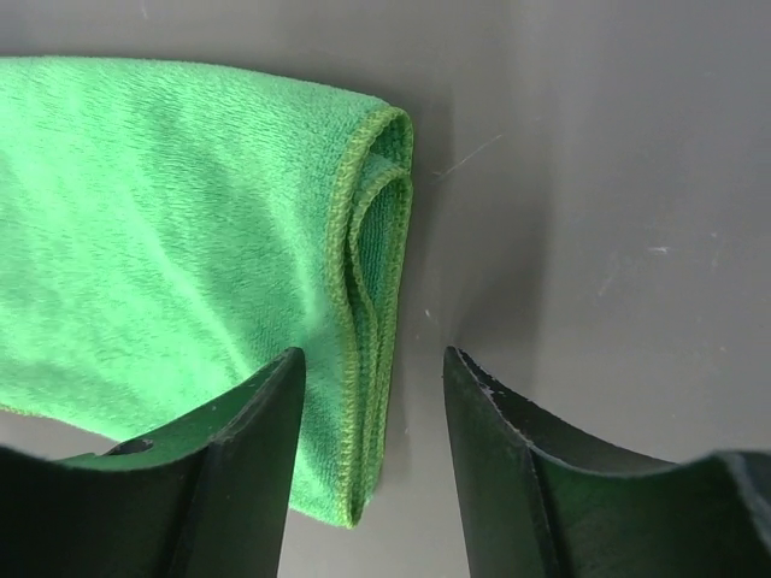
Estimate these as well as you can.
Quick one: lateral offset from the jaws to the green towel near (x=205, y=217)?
left by 5 centimetres
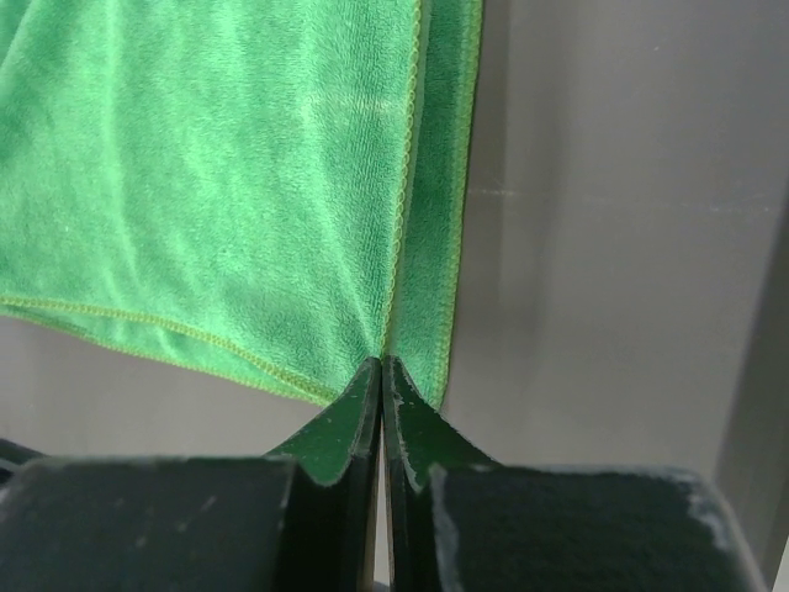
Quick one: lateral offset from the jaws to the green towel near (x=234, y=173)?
left by 6 centimetres
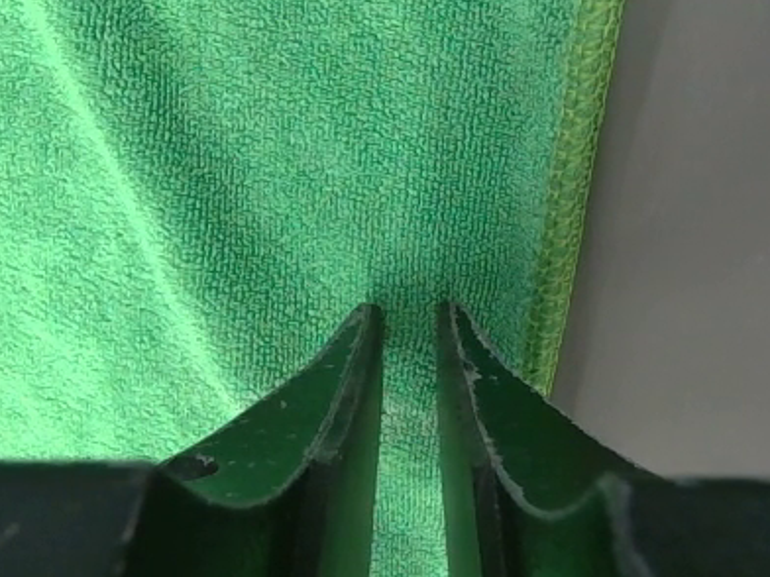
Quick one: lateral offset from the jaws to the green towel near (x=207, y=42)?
left by 4 centimetres
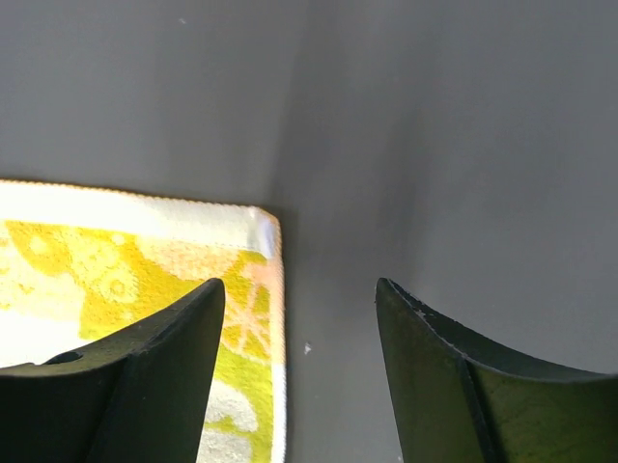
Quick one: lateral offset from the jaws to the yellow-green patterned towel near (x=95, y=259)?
left by 11 centimetres
